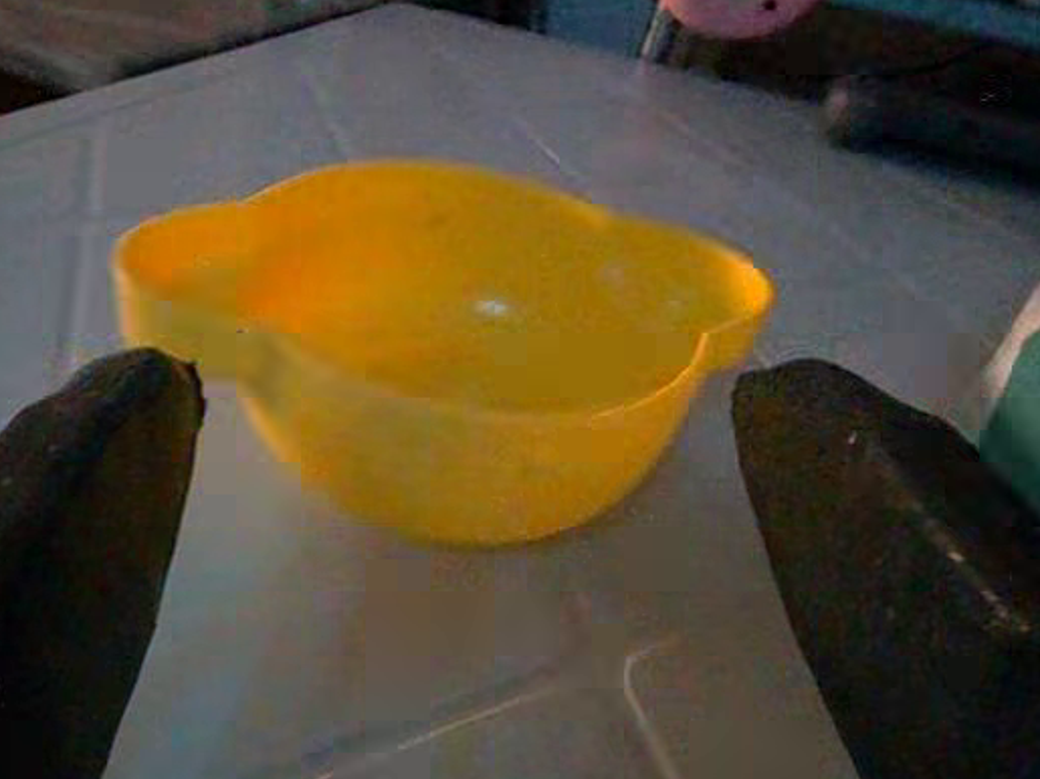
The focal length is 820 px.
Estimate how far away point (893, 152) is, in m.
0.468
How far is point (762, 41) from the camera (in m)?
0.563
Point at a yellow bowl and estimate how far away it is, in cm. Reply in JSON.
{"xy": [473, 350], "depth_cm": 22.6}
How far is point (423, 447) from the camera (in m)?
0.140
